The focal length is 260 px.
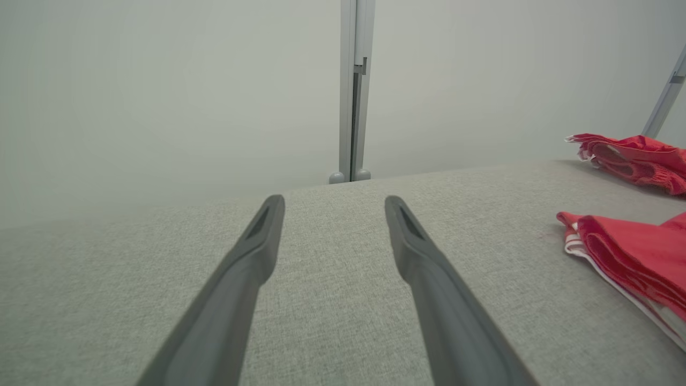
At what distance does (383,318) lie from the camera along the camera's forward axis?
6.69 inches

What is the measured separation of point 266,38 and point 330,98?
0.17 metres

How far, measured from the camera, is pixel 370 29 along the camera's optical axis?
53.8cm

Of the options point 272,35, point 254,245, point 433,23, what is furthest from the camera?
point 433,23

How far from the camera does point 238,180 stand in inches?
24.19

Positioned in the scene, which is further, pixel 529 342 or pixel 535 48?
pixel 535 48

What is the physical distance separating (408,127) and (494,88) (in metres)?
0.25

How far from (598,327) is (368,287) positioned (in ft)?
0.50

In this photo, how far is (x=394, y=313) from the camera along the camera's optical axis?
6.80 inches

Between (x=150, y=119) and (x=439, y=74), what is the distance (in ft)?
2.09

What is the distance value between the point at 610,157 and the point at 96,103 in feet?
2.93

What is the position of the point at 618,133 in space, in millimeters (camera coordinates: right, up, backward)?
(940, 171, -853)

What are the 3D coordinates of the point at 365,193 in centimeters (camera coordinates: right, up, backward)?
(2.9, -1.2, -32.8)

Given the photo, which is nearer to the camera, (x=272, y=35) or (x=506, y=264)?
(x=506, y=264)

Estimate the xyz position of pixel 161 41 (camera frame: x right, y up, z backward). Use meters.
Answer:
(-0.328, 0.257, -0.459)

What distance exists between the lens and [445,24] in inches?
22.45

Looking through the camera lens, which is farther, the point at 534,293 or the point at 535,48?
the point at 535,48

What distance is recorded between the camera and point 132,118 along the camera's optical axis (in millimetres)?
502

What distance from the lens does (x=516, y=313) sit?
172 millimetres

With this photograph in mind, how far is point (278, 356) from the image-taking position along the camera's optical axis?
14.9 cm

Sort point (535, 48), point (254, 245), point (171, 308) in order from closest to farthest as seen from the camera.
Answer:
point (254, 245) < point (171, 308) < point (535, 48)

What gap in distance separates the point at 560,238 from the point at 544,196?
9.5 cm

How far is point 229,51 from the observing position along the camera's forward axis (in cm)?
49.3
